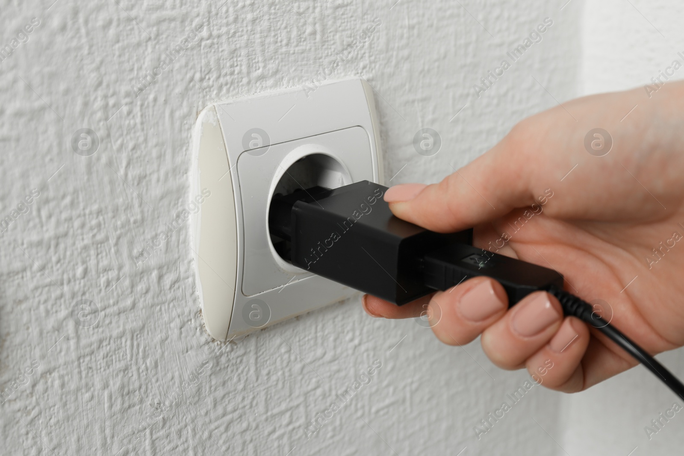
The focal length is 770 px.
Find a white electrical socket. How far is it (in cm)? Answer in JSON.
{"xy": [249, 185], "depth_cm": 22.6}
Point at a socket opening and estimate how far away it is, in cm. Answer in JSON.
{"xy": [302, 181], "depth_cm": 25.5}
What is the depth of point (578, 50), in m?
0.330
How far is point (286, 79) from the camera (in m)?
0.240
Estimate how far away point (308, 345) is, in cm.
26.9
